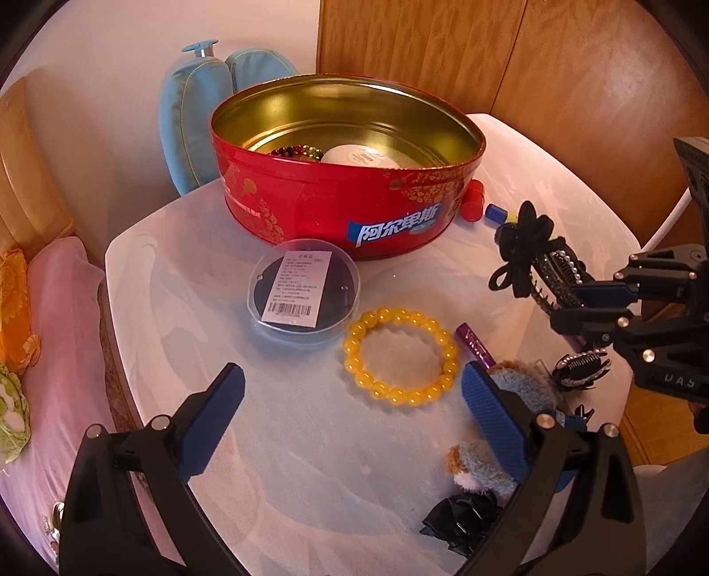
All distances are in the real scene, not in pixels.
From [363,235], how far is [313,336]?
0.268 feet

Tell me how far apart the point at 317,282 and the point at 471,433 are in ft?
0.482

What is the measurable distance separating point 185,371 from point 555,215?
46.6 centimetres

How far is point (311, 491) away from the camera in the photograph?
0.419 ft

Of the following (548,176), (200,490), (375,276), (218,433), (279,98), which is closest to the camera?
(218,433)

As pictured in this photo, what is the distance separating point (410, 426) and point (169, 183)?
1.115 m

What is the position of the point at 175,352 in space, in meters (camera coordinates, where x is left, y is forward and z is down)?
(0.127, 0.163, 0.045)

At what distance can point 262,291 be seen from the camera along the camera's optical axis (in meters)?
0.176

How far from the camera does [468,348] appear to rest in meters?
0.186

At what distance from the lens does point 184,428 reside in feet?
0.204

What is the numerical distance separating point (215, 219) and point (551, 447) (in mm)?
283

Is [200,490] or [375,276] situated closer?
[200,490]

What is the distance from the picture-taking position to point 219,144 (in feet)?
0.531

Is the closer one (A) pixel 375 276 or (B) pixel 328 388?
(B) pixel 328 388

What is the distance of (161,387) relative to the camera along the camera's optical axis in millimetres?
147

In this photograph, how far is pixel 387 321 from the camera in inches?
7.36

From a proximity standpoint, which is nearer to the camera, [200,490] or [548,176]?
[200,490]

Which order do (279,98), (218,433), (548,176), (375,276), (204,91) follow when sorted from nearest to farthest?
(218,433)
(375,276)
(279,98)
(548,176)
(204,91)

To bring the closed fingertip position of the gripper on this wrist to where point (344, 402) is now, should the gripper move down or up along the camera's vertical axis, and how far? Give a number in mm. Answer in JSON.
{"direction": "down", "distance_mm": 35}

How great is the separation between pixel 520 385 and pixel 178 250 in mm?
288

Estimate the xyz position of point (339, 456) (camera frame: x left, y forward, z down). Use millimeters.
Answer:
(7, 142, 99)

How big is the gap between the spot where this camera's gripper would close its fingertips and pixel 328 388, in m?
0.045

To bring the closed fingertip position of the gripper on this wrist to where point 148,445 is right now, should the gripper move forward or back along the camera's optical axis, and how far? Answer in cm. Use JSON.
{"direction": "back", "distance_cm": 7.9}

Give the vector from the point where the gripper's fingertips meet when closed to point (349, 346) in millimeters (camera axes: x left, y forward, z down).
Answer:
(1, 42, 1)

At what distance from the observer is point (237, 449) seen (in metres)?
0.136

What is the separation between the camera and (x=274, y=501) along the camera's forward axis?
0.397ft

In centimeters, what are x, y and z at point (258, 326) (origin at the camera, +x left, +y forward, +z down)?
(6.5, 18.1, 2.5)
